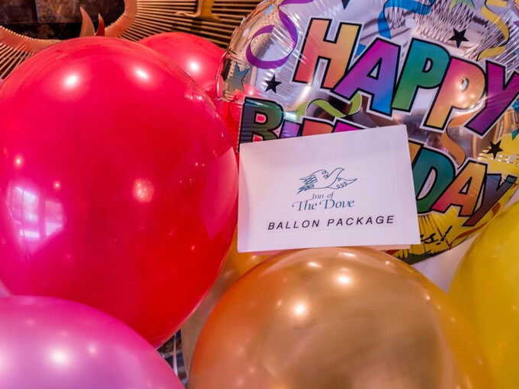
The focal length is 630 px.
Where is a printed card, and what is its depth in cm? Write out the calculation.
Location: (328, 191)
Endpoints: (241, 199), (413, 183)
Size in pixels = sqrt((413 - 241)^2 + (199 - 183)^2) = 173 px
Real size ≈ 16.1 cm
Depth = focal length * real size / size in pixels = 630 * 16.1 / 173 = 58.6 cm
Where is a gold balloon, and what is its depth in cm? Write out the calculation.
Location: (216, 293)
Endpoints: (184, 363), (244, 252)
Size in pixels = sqrt((244 - 184)^2 + (363 - 252)^2) = 126 px
Real size ≈ 13.7 cm
Depth = focal length * real size / size in pixels = 630 * 13.7 / 126 = 68.5 cm
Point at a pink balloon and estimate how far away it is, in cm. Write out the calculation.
Location: (104, 183)
Endpoints: (30, 58), (184, 320)
Size in pixels = sqrt((184 - 30)^2 + (320 - 58)^2) = 304 px
Real size ≈ 24.6 cm
Depth = focal length * real size / size in pixels = 630 * 24.6 / 304 = 51.0 cm
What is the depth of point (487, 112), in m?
0.60
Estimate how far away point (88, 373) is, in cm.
40.1
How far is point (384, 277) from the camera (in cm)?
50.9
